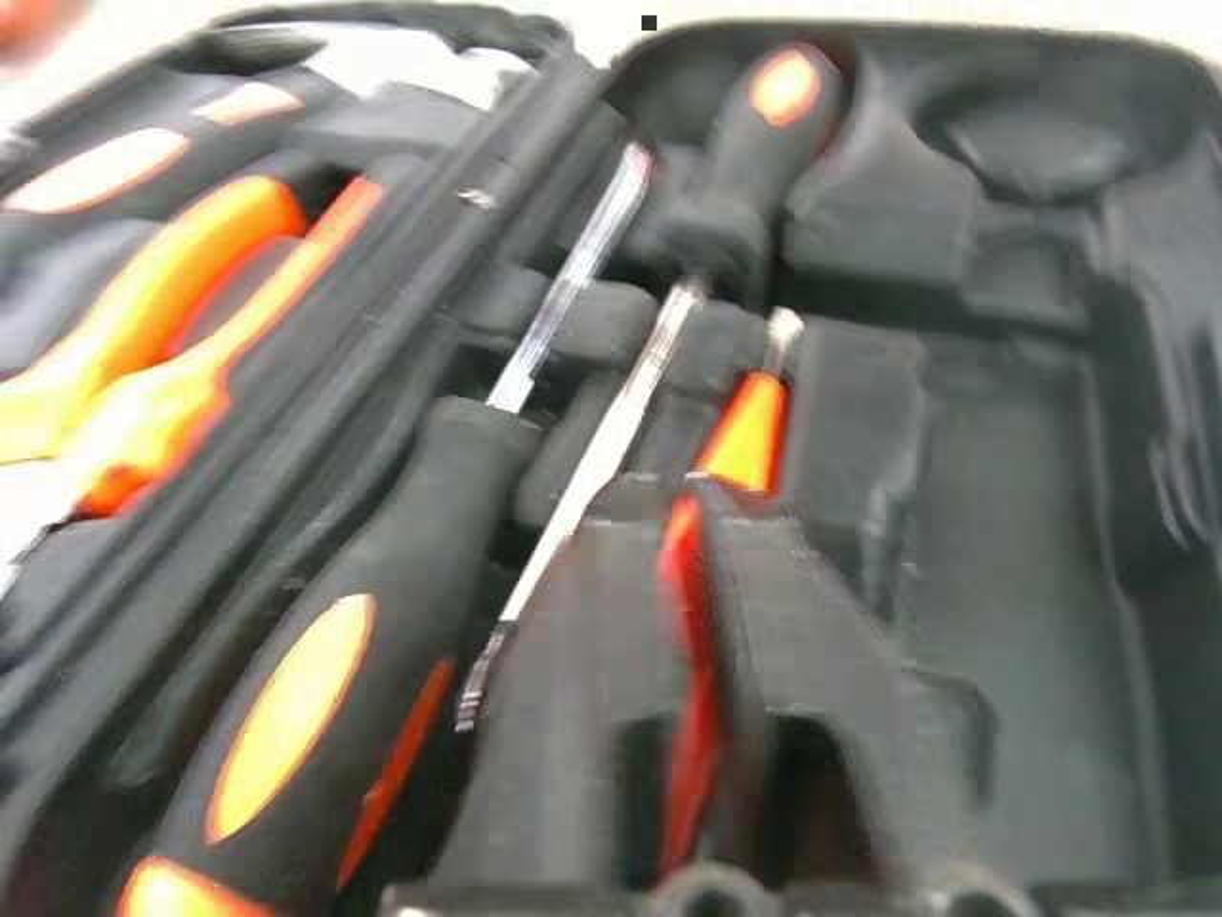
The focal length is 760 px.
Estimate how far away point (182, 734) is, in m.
0.096
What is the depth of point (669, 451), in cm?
11.7
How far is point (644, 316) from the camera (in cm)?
13.3
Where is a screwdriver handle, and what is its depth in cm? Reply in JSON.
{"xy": [298, 772], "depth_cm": 8.8}
